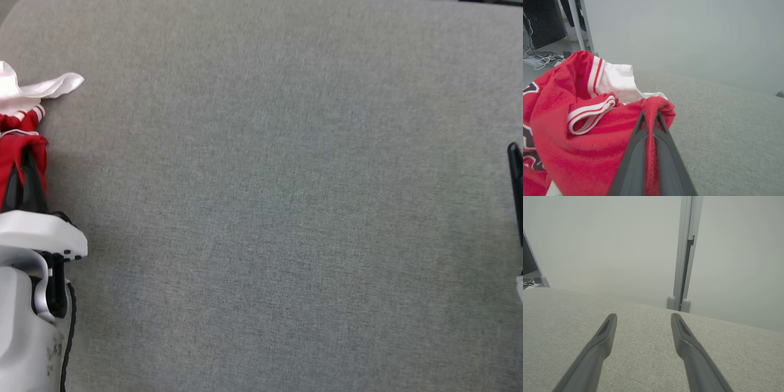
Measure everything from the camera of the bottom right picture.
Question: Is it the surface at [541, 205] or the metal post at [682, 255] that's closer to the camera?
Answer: The metal post at [682, 255]

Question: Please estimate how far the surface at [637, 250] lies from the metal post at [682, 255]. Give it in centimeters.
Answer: 20.5 cm

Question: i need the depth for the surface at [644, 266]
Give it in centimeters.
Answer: 65.3 cm

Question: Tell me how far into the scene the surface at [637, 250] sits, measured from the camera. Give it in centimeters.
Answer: 63.1 cm

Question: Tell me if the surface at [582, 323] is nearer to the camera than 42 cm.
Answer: Yes

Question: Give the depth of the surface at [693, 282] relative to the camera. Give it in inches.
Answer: 23.7 in

